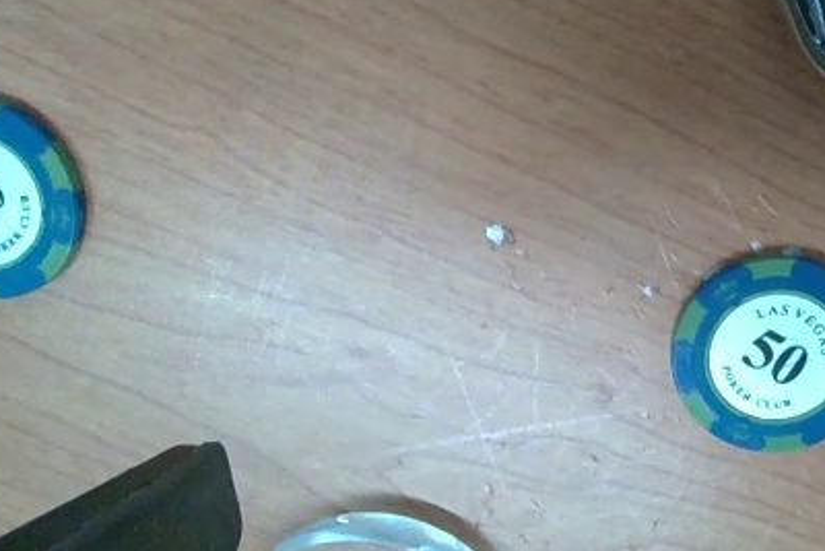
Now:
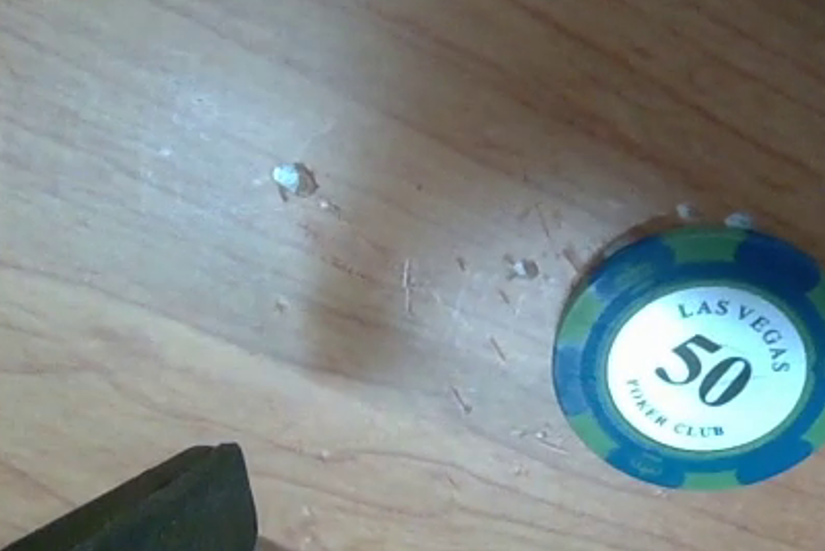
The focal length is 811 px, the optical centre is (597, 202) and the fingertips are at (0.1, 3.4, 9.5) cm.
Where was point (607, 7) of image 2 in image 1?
[702, 117]
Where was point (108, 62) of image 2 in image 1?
[388, 164]
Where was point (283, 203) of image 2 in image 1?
[491, 252]
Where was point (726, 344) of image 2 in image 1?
[789, 337]
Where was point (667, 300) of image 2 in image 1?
[747, 306]
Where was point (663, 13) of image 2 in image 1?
[736, 120]
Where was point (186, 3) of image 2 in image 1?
[442, 125]
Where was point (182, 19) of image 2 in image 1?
[439, 135]
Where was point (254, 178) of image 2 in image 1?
[473, 236]
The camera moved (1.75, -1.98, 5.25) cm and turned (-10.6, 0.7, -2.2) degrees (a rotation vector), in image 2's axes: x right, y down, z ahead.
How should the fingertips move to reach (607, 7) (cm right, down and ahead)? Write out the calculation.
In image 1: (702, 117)
Lens distortion: small
Without the rotation = (702, 117) rotated by (10.6, -0.7, 2.2) degrees = (702, -35)
Shift in x = 702 − 607 = 95 px
Pixels from centre = 702 − 597 = 105 px
Depth = (focal length × move right − pixels from centre × move ahead) ÷ shift = (811 × 1.75 − 105 × 5.25) ÷ 95 = (1419.25 − 551.25) ÷ 95 = 868 ÷ 95 = 9.1 cm
Right of the camera = (x − centre x) × depth ÷ focal length = (607 − 597) × 9.1 ÷ 811 = 0.1 cm
Down from the camera = (y − centre y) × depth ÷ focal length = (7 − 202) × 9.1 ÷ 811 = -2.2 cm
From the fingertips = (right, down, depth) − fingertips = (0.1, -2.2, 9.1) − (0.1, 3.4, 9.5) = (0.0, -5.6, -0.4) cm
Between the fingers? no
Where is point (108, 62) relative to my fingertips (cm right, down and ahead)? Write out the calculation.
In image 1: (388, 164)
Lens distortion: small
Without the rotation = (388, 164) rotated by (10.6, -0.7, 2.2) degrees = (376, 2)
Shift in x = 376 − 108 = 268 px
Pixels from centre = 376 − 597 = -221 px
Depth = (focal length × move right − pixels from centre × move ahead) ÷ shift = (811 × 1.75 − (-221) × 5.25) ÷ 268 = (1419.25 − (-1160.25)) ÷ 268 = 2579.5 ÷ 268 = 9.6 cm
Right of the camera = (x − centre x) × depth ÷ focal length = (108 − 597) × 9.6 ÷ 811 = -5.8 cm
Down from the camera = (y − centre y) × depth ÷ focal length = (62 − 202) × 9.6 ÷ 811 = -1.7 cm
From the fingertips = (right, down, depth) − fingertips = (-5.8, -1.7, 9.6) − (0.1, 3.4, 9.5) = (-5.9, -5.1, 0.1) cm
Between the fingers? no
